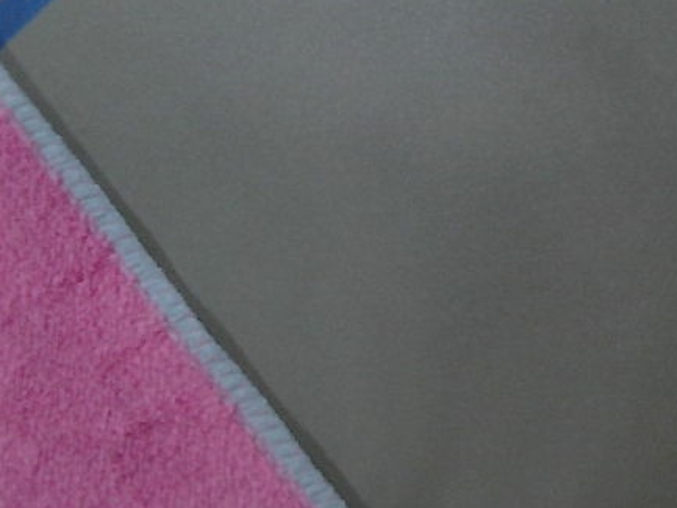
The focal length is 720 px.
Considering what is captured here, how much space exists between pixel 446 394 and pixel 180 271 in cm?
6.8

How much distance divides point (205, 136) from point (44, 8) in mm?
54

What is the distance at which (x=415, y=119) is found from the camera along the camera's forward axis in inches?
6.38

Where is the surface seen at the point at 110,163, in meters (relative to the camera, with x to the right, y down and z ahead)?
(-0.055, -0.022, 0.179)

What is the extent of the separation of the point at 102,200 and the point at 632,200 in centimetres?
12.1

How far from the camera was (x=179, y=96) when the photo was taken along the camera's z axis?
0.574 ft

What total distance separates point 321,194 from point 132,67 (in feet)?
0.185

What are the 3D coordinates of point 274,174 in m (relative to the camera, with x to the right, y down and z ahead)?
(-0.015, -0.018, 0.169)

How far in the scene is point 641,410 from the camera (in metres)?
0.148

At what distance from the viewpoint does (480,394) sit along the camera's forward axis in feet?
0.512

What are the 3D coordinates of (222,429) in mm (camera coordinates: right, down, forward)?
(-27, 40, 167)

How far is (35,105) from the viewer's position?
0.184m

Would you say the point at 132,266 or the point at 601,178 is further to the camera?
the point at 132,266

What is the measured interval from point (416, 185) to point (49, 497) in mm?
116

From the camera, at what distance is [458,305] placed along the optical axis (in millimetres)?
158

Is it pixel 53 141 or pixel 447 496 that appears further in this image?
pixel 53 141

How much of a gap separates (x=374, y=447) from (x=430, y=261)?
0.044m

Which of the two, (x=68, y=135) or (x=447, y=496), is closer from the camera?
(x=447, y=496)

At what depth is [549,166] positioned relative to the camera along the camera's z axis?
0.155m

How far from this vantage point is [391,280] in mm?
162

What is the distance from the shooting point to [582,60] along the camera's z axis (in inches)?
6.08
